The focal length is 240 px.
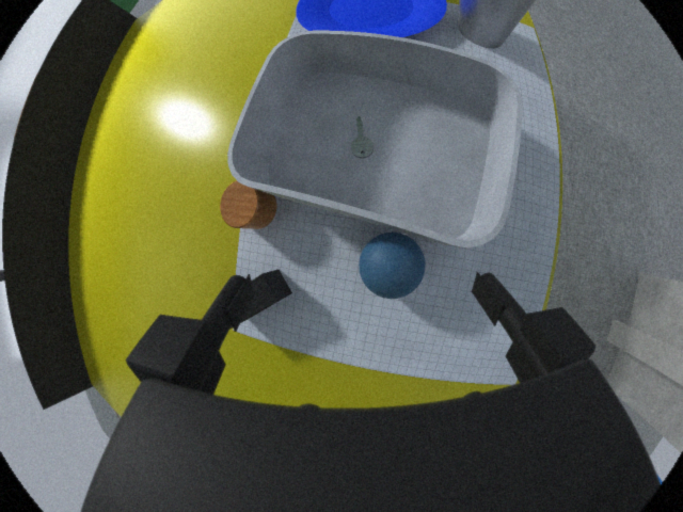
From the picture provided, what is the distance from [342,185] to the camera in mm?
234

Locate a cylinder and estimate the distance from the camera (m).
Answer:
(247, 207), 0.216 m

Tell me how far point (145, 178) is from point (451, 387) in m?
0.534

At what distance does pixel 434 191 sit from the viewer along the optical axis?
0.709 ft

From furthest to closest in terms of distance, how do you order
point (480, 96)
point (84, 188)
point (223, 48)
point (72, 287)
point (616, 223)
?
point (616, 223) > point (72, 287) > point (84, 188) > point (223, 48) > point (480, 96)

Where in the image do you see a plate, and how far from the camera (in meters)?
(370, 15), 0.207 meters

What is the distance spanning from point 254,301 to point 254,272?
0.050 metres

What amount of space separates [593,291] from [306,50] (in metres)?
1.492

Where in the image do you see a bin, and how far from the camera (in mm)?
(411, 125), 215 mm

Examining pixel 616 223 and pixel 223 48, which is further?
pixel 616 223

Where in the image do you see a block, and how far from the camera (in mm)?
[267,292], 219 mm

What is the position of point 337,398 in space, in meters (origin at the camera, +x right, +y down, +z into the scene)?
(-0.004, 0.169, 0.257)

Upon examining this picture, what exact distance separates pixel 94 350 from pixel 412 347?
83.5 centimetres

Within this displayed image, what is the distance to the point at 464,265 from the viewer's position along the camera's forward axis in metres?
0.218

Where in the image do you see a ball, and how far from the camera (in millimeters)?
[392,265], 177 millimeters

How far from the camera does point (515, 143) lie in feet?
0.447

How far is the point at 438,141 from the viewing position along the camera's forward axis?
0.692 ft

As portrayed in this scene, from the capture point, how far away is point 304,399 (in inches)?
10.47

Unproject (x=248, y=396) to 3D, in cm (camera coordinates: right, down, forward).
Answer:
(-13.0, 19.5, 28.4)

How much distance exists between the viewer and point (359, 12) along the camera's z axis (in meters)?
0.209

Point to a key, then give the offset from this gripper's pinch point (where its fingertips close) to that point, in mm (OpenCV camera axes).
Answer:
(362, 142), offset (9, -125, 112)

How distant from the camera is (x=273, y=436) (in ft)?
0.104

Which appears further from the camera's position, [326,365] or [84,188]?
[84,188]
